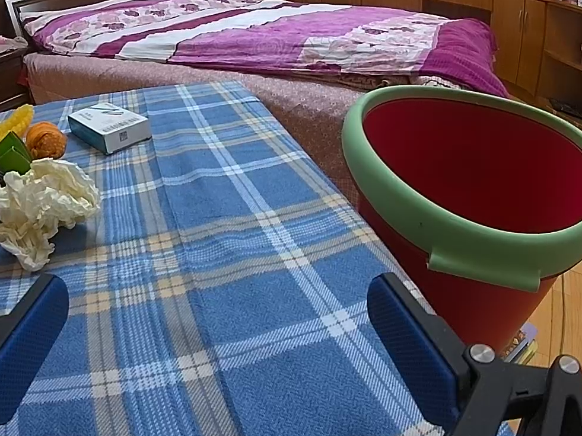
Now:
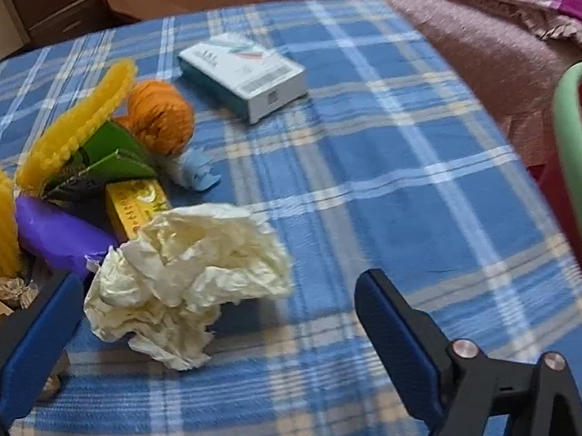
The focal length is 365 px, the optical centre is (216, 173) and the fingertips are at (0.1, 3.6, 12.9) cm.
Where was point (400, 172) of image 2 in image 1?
[201, 170]
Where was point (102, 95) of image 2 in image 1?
[10, 123]
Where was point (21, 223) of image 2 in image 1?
out of view
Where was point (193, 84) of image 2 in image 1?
[76, 137]
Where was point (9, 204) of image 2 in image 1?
out of view
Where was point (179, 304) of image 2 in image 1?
[33, 219]
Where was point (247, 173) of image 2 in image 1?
[98, 178]
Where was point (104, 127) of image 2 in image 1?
[8, 136]
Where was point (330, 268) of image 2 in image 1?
[137, 218]
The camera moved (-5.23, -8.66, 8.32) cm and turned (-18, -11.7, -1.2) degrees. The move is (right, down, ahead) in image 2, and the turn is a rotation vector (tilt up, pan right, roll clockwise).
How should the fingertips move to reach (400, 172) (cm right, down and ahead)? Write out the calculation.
Match in image 1: (201, 170)
Lens distortion: significant, but it mostly cancels in the depth
With the camera's turn undone = (201, 170) rotated by (18, 11.7, 1.2) degrees = (279, 50)
Shift in y = 50 - 172 = -122 px
Pixels from centre = 50 - 173 = -123 px
Depth = (focal length · move down - pixels from centre · move ahead) / shift = (365 · (-8.66) - (-123) · 8.32) / (-122) = (-3160.9 - (-1023.36)) / (-122) = -2137.54 / (-122) = 17.5 cm
Right of the camera ≈ 9.7 cm
Down from the camera ≈ 0.0 cm
From the fingertips = (right, down, depth) - fingertips = (9.7, 0.0, 17.5) - (0.1, 3.6, 12.9) = (9.6, -3.6, 4.6) cm
Between the fingers? no
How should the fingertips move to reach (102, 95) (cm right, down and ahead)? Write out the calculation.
Match in image 1: (10, 123)
Lens distortion: significant, but it mostly cancels in the depth
With the camera's turn undone = (10, 123) rotated by (18, 11.7, 1.2) degrees = (88, 3)
Shift in y = 3 - 95 = -92 px
Pixels from centre = 3 - 173 = -170 px
Depth = (focal length · move down - pixels from centre · move ahead) / shift = (365 · (-8.66) - (-170) · 8.32) / (-92) = (-3160.9 - (-1414.4)) / (-92) = -1746.5 / (-92) = 19.0 cm
Right of the camera ≈ -6.2 cm
Down from the camera ≈ -4.3 cm
From the fingertips = (right, down, depth) - fingertips = (-6.2, -4.3, 19.0) - (0.1, 3.6, 12.9) = (-6.3, -7.9, 6.1) cm
Between the fingers? no
